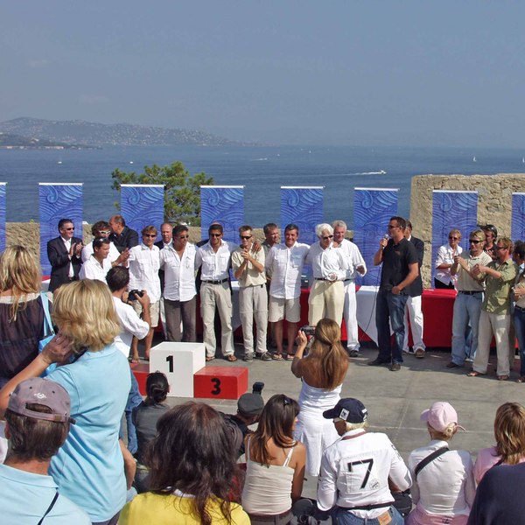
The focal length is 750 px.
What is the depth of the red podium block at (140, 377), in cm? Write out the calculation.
Edges: (130, 363), (143, 397)
Physical span ≈ 41.8 cm
Span in pixels = sqrt((143 - 130)^2 + (397 - 363)^2) = 36 px
Distance from the camera = focal length * physical span / span in pixels = 750 * 41.8 / 36 = 870.8 cm
